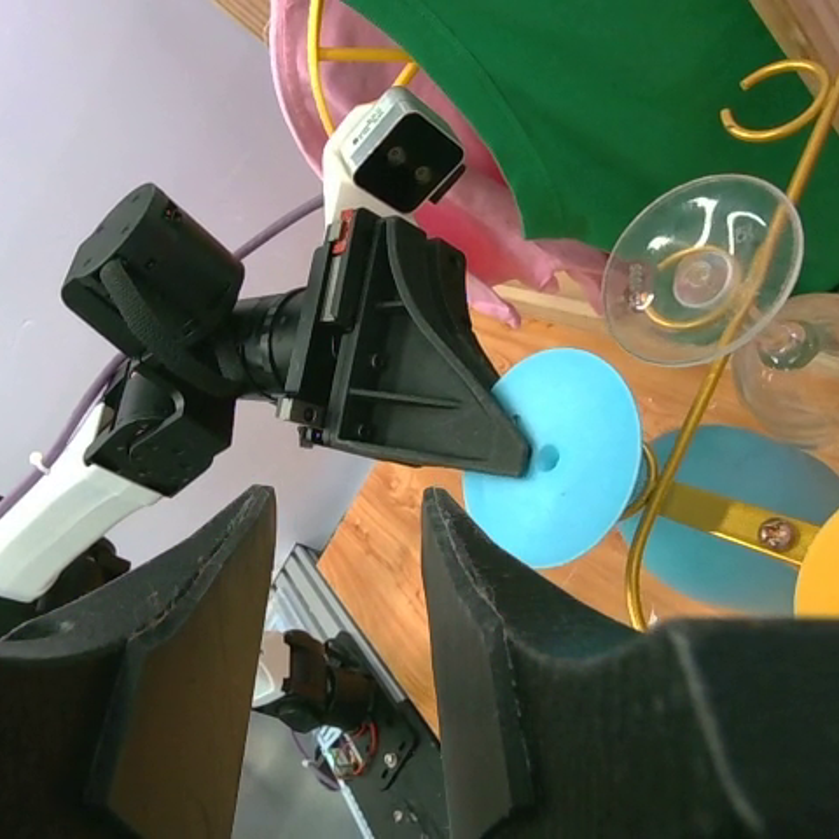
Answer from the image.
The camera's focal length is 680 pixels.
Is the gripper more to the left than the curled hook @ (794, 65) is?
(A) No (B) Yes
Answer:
(B) Yes
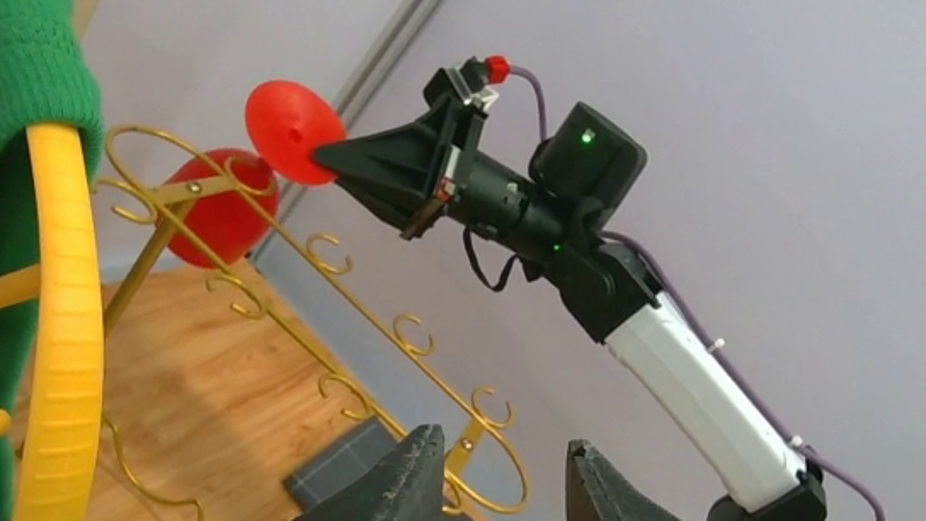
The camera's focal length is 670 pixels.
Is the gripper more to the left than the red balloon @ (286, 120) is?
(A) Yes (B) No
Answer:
(B) No
